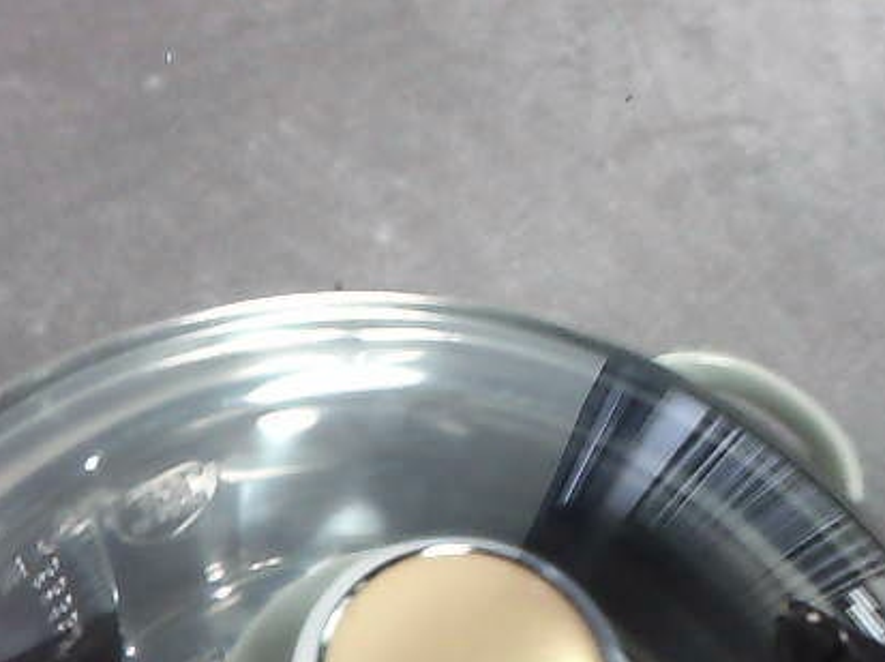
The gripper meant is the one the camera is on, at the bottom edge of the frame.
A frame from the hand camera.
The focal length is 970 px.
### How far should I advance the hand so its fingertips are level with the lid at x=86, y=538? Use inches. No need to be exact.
3 in

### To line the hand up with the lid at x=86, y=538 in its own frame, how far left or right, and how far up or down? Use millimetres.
Left 80 mm, down 23 mm

